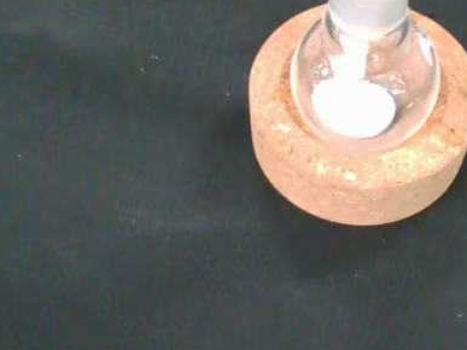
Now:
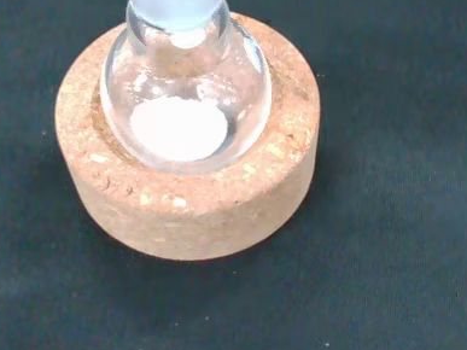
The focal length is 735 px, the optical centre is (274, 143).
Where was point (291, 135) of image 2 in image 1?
[452, 130]
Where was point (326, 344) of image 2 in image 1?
[459, 315]
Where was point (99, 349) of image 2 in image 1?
[265, 287]
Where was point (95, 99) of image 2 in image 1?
[284, 75]
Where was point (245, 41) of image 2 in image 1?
[421, 40]
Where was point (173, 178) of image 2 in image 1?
[345, 153]
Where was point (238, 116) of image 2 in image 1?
[406, 106]
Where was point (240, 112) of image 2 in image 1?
[409, 103]
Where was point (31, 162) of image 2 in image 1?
[216, 119]
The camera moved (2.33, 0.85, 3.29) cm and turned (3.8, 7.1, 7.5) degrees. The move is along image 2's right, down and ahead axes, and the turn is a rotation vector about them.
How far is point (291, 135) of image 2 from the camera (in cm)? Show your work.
In image 1: (452, 130)
Lens distortion: small
With the camera's turn undone = (452, 130) rotated by (-3.8, -7.1, -7.5) degrees = (358, 162)
Shift in x = 358 - 291 = 67 px
Pixels from centre = 358 - 274 = 84 px
Depth = (focal length * move right - pixels from centre * move ahead) / shift = (735 * 2.33 - 84 * 3.29) / 67 = (1712.55 - 276.36) / 67 = 1436.19 / 67 = 21.4 cm
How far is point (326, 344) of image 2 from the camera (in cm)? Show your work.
In image 1: (459, 315)
Lens distortion: small
With the camera's turn undone = (459, 315) rotated by (-3.8, -7.1, -7.5) degrees = (391, 342)
Shift in x = 391 - 326 = 65 px
Pixels from centre = 391 - 274 = 117 px
Depth = (focal length * move right - pixels from centre * move ahead) / shift = (735 * 2.33 - 117 * 3.29) / 65 = (1712.55 - 384.93) / 65 = 1327.62 / 65 = 20.4 cm
